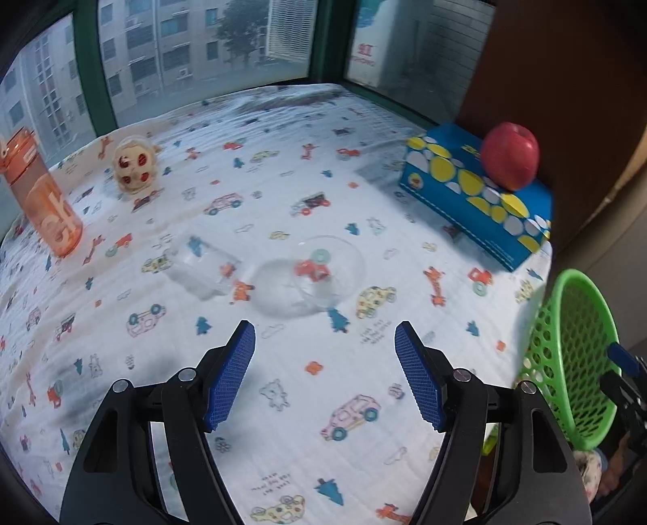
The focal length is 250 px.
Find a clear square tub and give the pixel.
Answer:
[202,271]

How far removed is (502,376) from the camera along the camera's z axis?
197 mm

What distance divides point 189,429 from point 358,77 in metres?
1.069

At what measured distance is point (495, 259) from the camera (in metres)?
0.292

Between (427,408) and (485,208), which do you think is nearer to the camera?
(427,408)

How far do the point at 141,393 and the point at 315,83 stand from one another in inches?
31.80

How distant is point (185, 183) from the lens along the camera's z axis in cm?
31.9

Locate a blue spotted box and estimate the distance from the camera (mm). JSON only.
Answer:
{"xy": [465, 202], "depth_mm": 278}

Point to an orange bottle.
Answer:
(45,202)

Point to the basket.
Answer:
(566, 323)

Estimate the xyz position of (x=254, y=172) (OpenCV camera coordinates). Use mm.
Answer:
(-106, -132, 344)

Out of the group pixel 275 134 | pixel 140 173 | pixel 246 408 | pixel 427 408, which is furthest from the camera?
pixel 275 134

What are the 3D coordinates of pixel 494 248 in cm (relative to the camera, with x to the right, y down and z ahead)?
(23.1, -1.7, 28.4)

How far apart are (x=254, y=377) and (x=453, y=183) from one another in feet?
1.013

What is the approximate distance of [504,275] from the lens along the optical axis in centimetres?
27.5

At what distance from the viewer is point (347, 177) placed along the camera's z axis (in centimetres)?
35.5

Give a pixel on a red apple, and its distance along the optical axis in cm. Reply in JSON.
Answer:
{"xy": [510, 160], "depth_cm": 20.9}

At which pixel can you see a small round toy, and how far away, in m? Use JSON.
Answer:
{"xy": [132, 164], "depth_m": 0.258}

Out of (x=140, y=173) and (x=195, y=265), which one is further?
(x=140, y=173)

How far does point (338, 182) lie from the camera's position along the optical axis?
34.5 centimetres

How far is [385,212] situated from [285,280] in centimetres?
16.2

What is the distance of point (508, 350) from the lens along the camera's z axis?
0.214 metres

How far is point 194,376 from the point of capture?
0.070 meters
